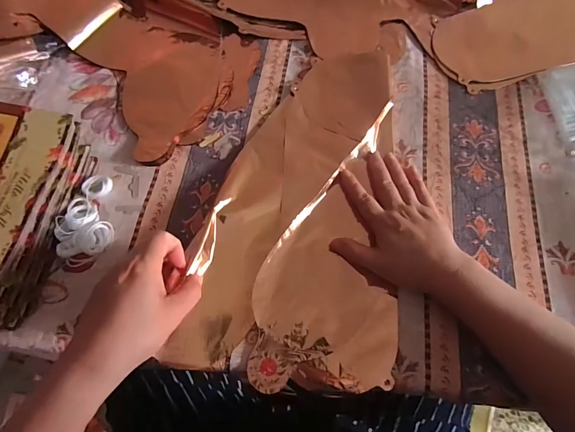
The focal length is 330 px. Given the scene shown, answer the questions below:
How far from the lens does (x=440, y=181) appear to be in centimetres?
39.1

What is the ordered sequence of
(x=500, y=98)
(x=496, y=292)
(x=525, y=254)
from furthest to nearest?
(x=500, y=98), (x=525, y=254), (x=496, y=292)

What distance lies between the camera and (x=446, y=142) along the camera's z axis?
41.1 centimetres

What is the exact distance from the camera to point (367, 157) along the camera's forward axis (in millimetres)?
402

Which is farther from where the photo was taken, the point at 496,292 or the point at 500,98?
the point at 500,98

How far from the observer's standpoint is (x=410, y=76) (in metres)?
0.447

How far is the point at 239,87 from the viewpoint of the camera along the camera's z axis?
1.419 ft

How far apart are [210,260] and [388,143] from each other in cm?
24.9

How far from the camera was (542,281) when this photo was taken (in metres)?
0.349

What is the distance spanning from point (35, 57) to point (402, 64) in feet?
1.553

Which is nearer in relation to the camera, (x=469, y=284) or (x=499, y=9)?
(x=469, y=284)

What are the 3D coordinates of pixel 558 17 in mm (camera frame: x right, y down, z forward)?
(381, -279, 469)

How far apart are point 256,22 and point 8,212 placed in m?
0.384

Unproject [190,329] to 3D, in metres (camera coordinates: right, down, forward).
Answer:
(-0.093, 0.109, 0.320)

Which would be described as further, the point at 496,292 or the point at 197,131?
the point at 197,131

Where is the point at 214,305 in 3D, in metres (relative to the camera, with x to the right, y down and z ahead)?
(-0.073, 0.090, 0.332)

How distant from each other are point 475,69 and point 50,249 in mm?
554

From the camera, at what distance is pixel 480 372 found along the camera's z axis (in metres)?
0.319

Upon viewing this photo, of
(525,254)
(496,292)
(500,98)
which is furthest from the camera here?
(500,98)

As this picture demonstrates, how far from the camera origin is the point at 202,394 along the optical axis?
465 mm

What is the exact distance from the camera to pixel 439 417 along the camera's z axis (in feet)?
1.450

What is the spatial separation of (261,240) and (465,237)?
0.225 meters

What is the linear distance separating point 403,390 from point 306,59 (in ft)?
1.346
